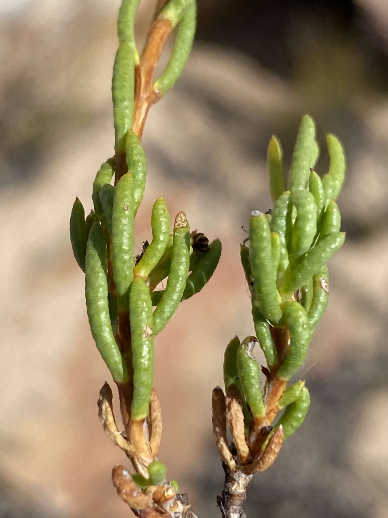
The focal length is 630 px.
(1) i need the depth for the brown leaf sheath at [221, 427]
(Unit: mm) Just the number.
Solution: 50
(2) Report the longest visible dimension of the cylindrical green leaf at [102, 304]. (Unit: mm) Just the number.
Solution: 11
